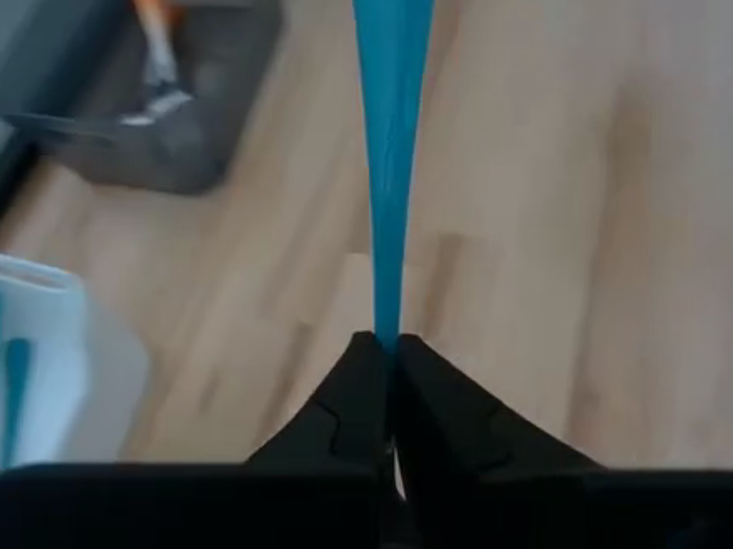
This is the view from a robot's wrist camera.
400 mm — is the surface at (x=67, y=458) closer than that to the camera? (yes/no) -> Yes
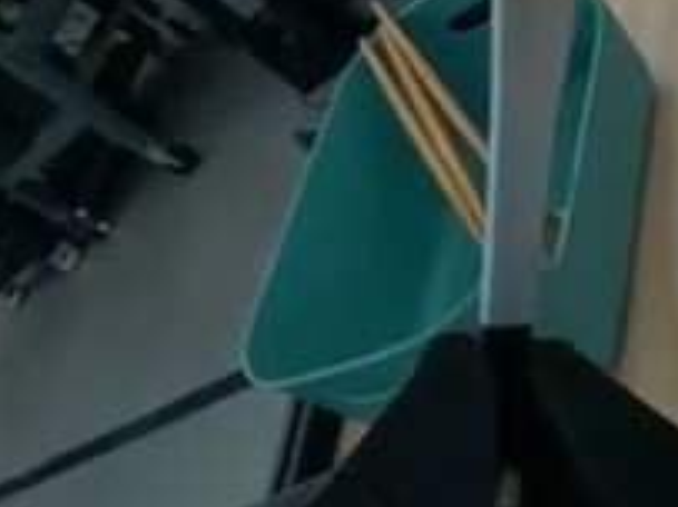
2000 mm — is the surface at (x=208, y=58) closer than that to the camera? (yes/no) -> No
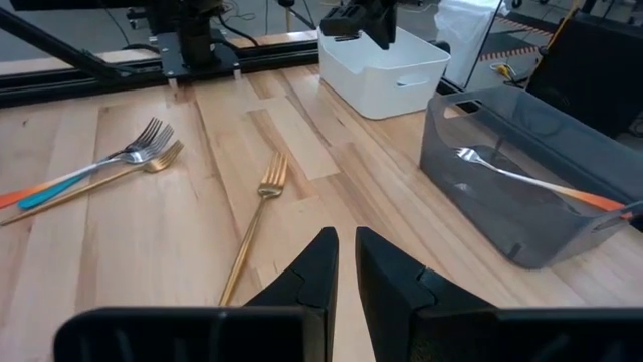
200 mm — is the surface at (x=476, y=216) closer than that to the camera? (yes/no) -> No
